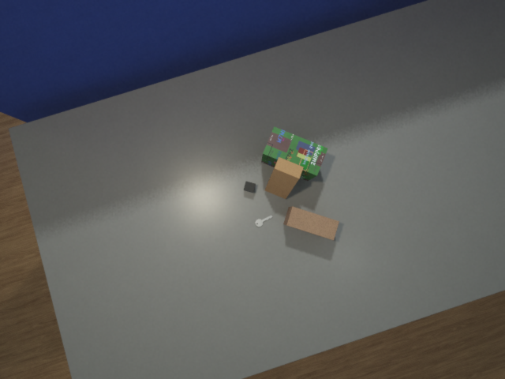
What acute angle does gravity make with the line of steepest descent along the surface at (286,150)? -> 90°
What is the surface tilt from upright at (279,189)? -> 19°
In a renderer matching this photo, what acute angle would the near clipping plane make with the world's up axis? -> 85°
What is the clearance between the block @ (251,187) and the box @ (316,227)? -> 103 millimeters
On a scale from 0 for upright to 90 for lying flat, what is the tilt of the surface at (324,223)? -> 90°
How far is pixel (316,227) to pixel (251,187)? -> 195 millimeters
